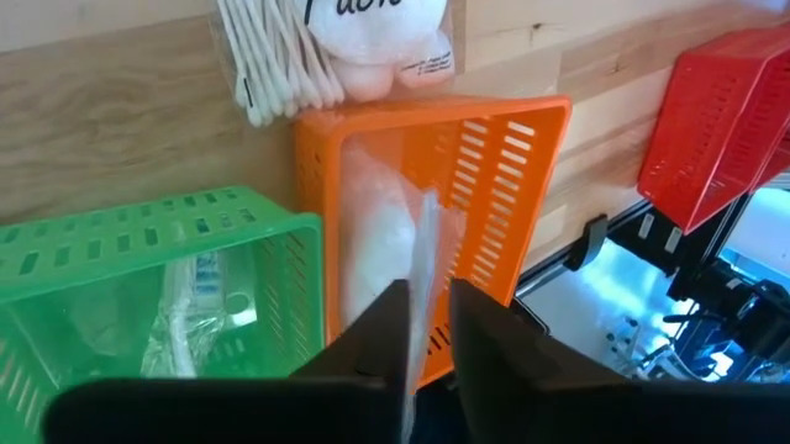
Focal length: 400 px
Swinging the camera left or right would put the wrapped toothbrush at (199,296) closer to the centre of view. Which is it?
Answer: left
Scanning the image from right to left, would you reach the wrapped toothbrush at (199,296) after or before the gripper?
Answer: after
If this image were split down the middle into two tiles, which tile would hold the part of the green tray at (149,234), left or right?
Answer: left
